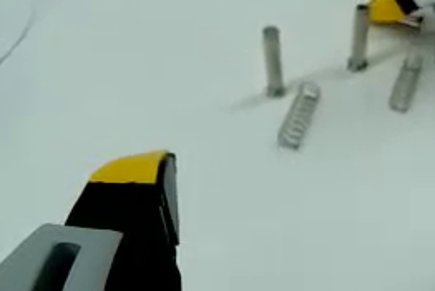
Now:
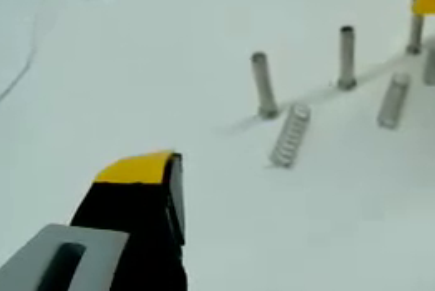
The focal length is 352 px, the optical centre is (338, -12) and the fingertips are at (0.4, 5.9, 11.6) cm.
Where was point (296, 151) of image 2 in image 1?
[305, 132]
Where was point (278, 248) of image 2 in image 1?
[284, 234]
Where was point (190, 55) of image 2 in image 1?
[194, 29]
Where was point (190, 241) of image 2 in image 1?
[184, 239]
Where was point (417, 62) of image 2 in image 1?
[430, 45]
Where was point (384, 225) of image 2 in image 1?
[394, 213]
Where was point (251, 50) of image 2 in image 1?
[263, 24]
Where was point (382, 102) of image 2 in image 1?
[394, 85]
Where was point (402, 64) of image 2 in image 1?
[415, 46]
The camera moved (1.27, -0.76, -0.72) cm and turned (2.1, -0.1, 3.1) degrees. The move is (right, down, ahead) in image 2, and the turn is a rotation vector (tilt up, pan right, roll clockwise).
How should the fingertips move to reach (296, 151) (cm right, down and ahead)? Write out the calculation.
In image 1: (305, 132)
Lens distortion: too large to triangulate
Depth ≈ 23.4 cm
Right of the camera ≈ -3.1 cm
Down from the camera ≈ 11.8 cm
From the fingertips = (right, down, depth) − fingertips = (-3.1, 11.8, 23.4) − (0.4, 5.9, 11.6) = (-3.5, 5.9, 11.8) cm
Would closing now pinch that exact spot? no
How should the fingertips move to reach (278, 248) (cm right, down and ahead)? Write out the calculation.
In image 1: (284, 234)
Lens distortion: too large to triangulate
Depth ≈ 16.5 cm
Right of the camera ≈ -3.6 cm
Down from the camera ≈ 15.4 cm
From the fingertips = (right, down, depth) − fingertips = (-3.6, 15.4, 16.5) − (0.4, 5.9, 11.6) = (-4.0, 9.5, 4.9) cm
Would closing now pinch that exact spot? no
